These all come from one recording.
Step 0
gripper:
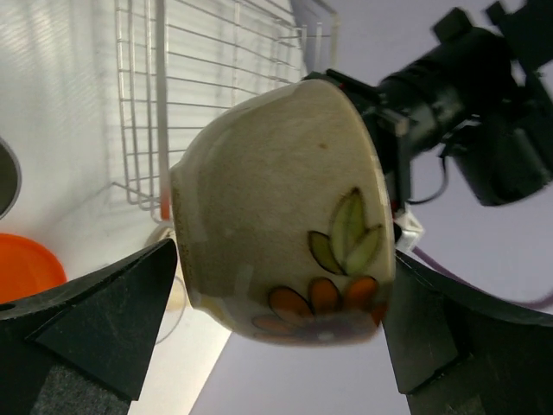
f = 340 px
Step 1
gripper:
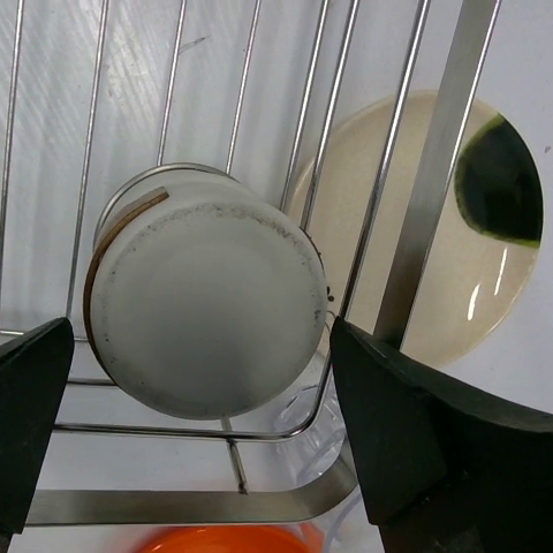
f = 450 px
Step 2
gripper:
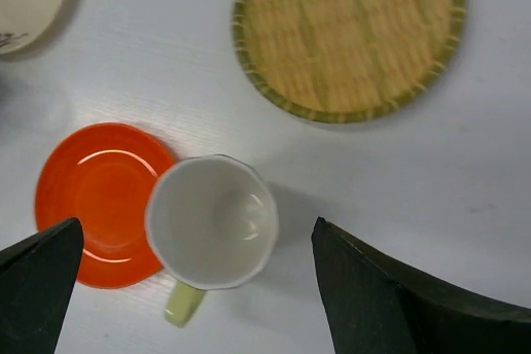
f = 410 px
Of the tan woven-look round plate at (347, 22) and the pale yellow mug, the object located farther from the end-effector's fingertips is the tan woven-look round plate.
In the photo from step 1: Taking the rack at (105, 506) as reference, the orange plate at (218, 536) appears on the right side in the photo.
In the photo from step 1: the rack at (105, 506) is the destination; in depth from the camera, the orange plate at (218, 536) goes closer
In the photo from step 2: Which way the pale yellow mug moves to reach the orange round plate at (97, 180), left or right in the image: left.
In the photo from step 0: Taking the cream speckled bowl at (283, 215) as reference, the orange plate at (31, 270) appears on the left side in the photo.
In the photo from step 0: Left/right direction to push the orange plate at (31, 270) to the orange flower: right.
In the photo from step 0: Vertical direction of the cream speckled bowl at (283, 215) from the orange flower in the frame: up
